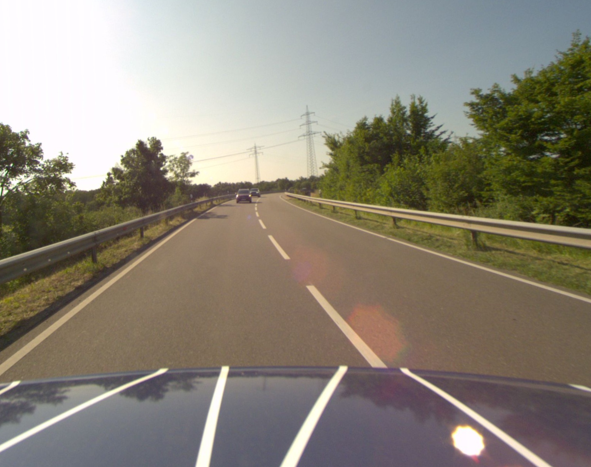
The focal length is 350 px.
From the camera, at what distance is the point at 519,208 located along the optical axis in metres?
11.4

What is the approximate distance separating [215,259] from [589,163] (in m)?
9.87

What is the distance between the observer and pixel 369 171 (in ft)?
79.8

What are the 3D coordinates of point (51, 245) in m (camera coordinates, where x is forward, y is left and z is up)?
(9.38, 7.36, -0.42)

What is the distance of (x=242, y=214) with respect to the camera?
2174 centimetres

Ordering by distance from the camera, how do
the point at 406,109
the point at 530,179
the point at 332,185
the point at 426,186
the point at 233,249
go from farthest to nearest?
the point at 332,185
the point at 406,109
the point at 426,186
the point at 530,179
the point at 233,249

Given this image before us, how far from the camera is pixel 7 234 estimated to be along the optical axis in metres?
8.51

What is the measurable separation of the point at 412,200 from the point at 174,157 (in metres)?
26.4

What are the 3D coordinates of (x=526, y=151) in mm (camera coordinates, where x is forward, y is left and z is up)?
(11354, -6387, 2422)

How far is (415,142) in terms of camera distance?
70.7 ft

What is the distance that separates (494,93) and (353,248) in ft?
22.9

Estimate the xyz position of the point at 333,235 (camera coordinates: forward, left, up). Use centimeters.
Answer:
(1253, -114, -3)

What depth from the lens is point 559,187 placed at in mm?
10499

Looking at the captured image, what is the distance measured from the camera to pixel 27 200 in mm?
9458

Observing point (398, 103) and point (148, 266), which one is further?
point (398, 103)

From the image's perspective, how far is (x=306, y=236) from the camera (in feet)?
39.8

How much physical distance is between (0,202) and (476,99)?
1622 centimetres

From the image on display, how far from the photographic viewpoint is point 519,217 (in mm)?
11346

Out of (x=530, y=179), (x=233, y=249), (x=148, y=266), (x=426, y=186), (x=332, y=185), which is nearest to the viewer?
(x=148, y=266)

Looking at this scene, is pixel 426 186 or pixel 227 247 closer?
pixel 227 247

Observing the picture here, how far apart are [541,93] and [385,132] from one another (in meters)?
11.3

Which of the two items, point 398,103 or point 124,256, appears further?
point 398,103

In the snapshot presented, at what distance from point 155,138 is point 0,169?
1429 cm
